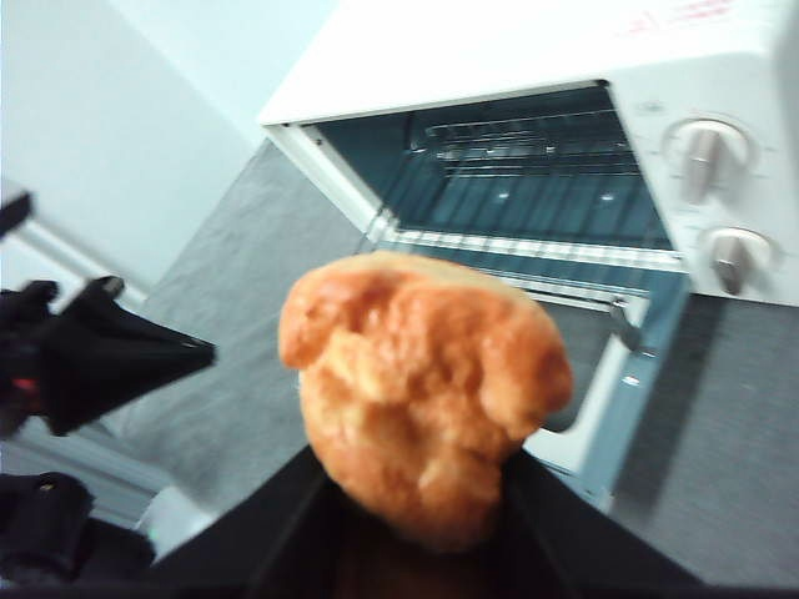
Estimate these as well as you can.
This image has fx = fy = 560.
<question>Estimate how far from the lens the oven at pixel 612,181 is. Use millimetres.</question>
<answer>442 millimetres or so.</answer>
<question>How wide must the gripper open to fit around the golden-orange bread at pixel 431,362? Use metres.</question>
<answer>It measures about 0.042 metres.</answer>
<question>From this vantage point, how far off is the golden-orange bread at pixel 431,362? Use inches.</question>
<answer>Approximately 3.2 inches.</answer>
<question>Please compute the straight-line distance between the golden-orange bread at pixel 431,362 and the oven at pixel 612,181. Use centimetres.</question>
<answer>Roughly 40.5 centimetres in a straight line.</answer>
